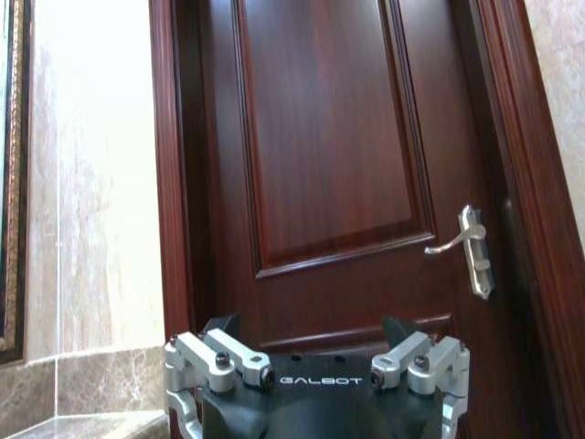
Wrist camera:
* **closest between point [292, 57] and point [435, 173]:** point [435, 173]
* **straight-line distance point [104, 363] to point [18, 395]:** 19.1 cm
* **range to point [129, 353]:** 81.5 cm
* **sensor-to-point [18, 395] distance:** 74.7 cm
